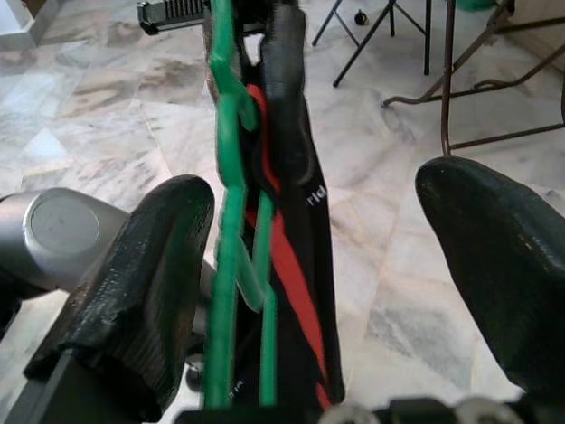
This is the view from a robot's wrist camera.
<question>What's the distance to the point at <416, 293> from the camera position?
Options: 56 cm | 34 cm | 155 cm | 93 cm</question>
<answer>93 cm</answer>
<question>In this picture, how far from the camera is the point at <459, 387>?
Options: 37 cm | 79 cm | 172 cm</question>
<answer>79 cm</answer>
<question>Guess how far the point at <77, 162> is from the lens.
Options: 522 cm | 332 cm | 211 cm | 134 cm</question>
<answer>134 cm</answer>
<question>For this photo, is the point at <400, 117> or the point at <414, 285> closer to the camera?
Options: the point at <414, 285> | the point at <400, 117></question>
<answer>the point at <414, 285></answer>
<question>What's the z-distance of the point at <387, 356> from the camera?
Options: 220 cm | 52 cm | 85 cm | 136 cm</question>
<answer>85 cm</answer>
